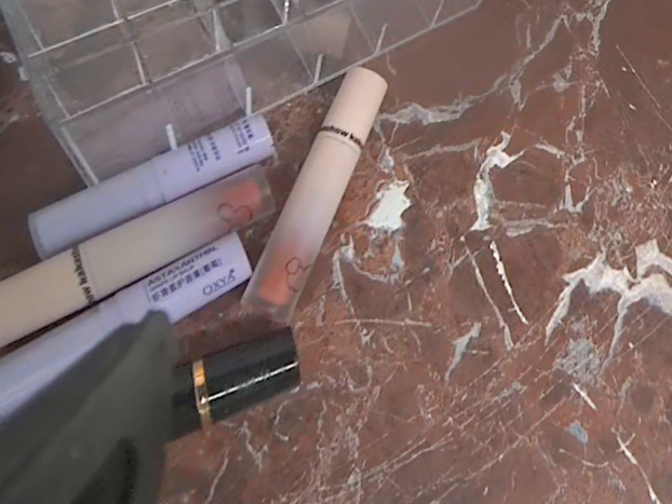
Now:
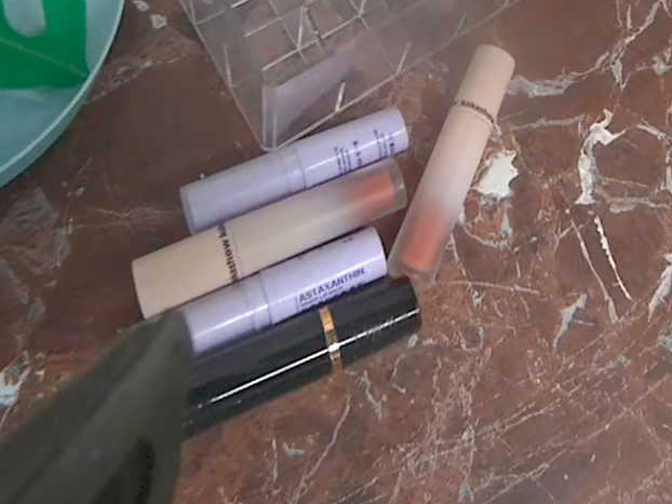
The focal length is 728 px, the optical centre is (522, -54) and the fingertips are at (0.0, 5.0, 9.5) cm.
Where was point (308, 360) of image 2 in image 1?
[179, 415]
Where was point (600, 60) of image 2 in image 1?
[498, 82]
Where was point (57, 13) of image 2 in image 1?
out of view
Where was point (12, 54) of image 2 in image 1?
out of view
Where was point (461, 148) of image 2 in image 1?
[323, 174]
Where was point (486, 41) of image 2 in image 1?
[365, 66]
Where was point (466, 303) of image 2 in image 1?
[353, 342]
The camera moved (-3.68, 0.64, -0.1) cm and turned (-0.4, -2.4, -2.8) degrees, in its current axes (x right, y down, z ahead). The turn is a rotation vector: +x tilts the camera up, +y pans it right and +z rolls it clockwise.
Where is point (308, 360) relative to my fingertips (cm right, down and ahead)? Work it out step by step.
In image 1: (179, 415)
Lens distortion: small
With the camera's turn undone = (179, 415) rotated by (0.4, 2.4, 2.8) degrees = (195, 383)
Shift in x = 195 - 308 = -113 px
Pixels from centre = 195 - 522 = -327 px
Depth = (focal length * move right - pixels from centre * move ahead) / shift = (728 * (-3.68) - (-327) * (-0.1)) / (-113) = (-2679.04 - 32.7) / (-113) = -2711.74 / (-113) = 24.0 cm
Right of the camera ≈ -7.1 cm
Down from the camera ≈ 12.8 cm
Offset = (right, down, depth) - fingertips = (-7.1, 12.8, 24.0) - (0.0, 5.0, 9.5) = (-7.1, 7.8, 14.5) cm
Between the fingers? no
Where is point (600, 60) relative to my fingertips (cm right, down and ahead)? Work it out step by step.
In image 1: (498, 82)
Lens distortion: small
With the camera's turn undone = (498, 82) rotated by (0.4, 2.4, 2.8) degrees = (522, 76)
Shift in x = 522 - 600 = -78 px
Pixels from centre = 522 - 522 = 0 px
Depth = (focal length * move right - pixels from centre * move ahead) / shift = (728 * (-3.68) - 0 * (-0.1)) / (-78) = (-2679.04 - 0) / (-78) = -2679.04 / (-78) = 34.3 cm
Right of the camera ≈ 3.7 cm
Down from the camera ≈ 5.1 cm
Offset = (right, down, depth) - fingertips = (3.7, 5.1, 34.3) - (0.0, 5.0, 9.5) = (3.7, 0.1, 24.8) cm
Between the fingers? no
